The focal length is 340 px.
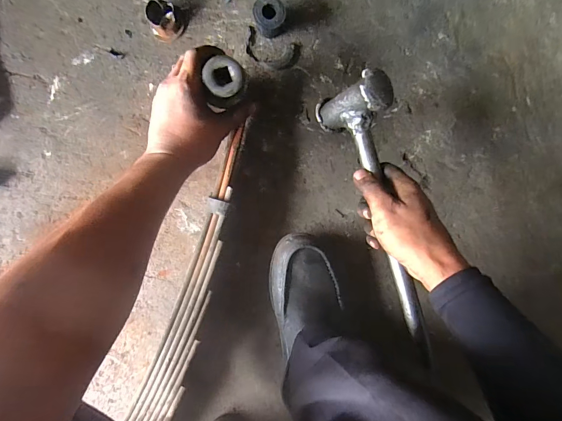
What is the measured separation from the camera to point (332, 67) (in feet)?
1.79

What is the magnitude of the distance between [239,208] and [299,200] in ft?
0.33

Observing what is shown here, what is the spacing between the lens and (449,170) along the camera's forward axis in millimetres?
562

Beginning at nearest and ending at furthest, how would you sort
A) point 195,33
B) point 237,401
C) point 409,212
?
point 409,212
point 195,33
point 237,401

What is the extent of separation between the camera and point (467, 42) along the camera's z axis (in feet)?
1.80

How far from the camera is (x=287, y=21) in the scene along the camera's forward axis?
21.12 inches

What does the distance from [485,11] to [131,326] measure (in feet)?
2.52

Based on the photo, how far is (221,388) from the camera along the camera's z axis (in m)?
0.59

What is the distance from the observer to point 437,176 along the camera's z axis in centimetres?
56.1

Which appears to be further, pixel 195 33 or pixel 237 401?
pixel 237 401

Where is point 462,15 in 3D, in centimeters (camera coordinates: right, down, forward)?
(28.6, -30.8, 54.8)

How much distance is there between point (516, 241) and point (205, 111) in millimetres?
539

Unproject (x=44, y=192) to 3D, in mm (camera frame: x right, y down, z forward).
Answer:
(-385, -29, 548)

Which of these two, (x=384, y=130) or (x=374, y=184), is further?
(x=384, y=130)

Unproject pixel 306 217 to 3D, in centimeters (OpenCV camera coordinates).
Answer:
(4.2, 1.2, 56.2)

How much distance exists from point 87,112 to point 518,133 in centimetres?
69.2

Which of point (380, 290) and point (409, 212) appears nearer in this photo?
point (409, 212)

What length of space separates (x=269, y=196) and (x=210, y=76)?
220mm

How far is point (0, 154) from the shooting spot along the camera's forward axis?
54.0 cm

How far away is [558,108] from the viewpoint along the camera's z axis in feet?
1.82

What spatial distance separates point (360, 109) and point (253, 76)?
22.8cm

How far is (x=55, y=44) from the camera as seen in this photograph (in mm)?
530

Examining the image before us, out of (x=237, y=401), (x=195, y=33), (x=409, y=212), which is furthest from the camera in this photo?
(x=237, y=401)
